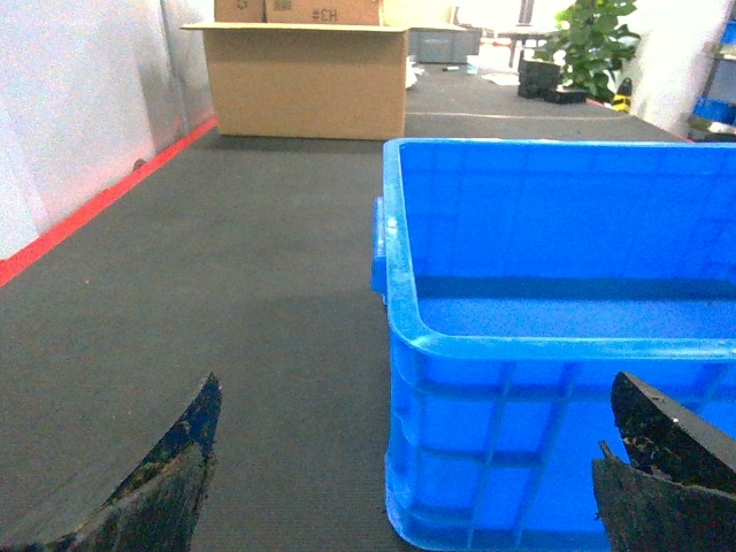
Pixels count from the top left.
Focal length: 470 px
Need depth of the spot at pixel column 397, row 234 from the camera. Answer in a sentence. It's 286 mm away.
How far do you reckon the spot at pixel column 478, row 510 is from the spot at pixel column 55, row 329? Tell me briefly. About 452 mm apart.
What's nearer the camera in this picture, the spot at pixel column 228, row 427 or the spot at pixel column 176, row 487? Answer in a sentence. The spot at pixel column 176, row 487 sits closer.
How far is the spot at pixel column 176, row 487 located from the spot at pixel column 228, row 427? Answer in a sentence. My estimate is 307 mm.
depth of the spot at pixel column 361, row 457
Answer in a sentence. It's roughly 341 mm from the lens.
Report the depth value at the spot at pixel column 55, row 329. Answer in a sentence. The spot at pixel column 55, row 329 sits about 474 mm away.
